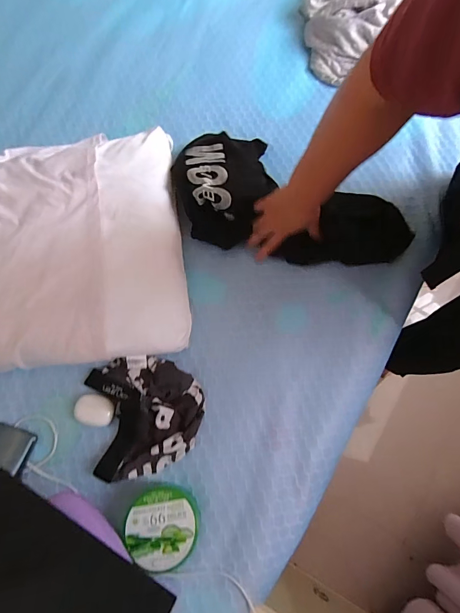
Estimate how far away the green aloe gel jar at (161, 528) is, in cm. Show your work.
Endpoints: (159, 483), (159, 573)
Real span ≈ 12.5 cm
Span in pixels = 573 - 483 = 90 px
Focal length ≈ 350 px
Depth = focal length × real span / span in pixels = 350 × 12.5 / 90 = 48.6 cm
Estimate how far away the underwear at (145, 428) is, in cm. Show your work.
Endpoints: (146, 356), (146, 476)
Real span ≈ 18.5 cm
Span in pixels = 476 - 356 = 120 px
Depth = focal length × real span / span in pixels = 350 × 18.5 / 120 = 54.0 cm
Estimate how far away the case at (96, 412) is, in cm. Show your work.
Endpoints: (73, 410), (114, 410)
Real span ≈ 6.5 cm
Span in pixels = 114 - 73 = 41 px
Depth = focal length × real span / span in pixels = 350 × 6.5 / 41 = 55.5 cm
